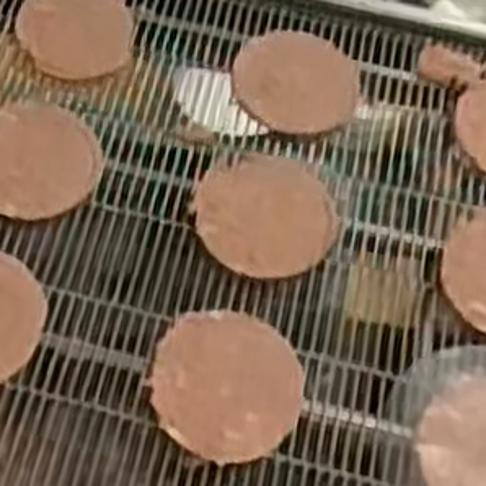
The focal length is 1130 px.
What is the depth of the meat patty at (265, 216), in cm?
69.8
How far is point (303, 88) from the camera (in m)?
0.759
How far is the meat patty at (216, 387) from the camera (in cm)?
63.3
